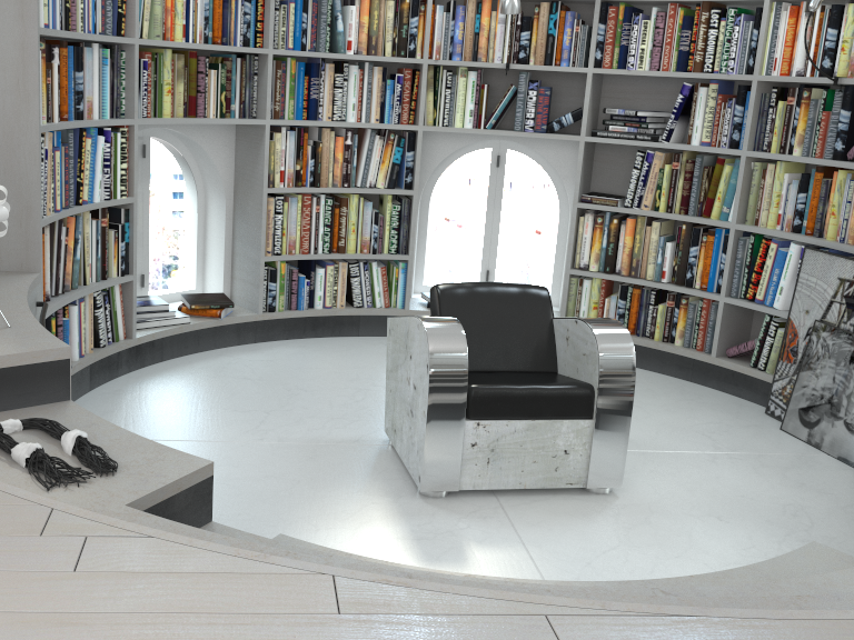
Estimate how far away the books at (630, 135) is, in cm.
565.1
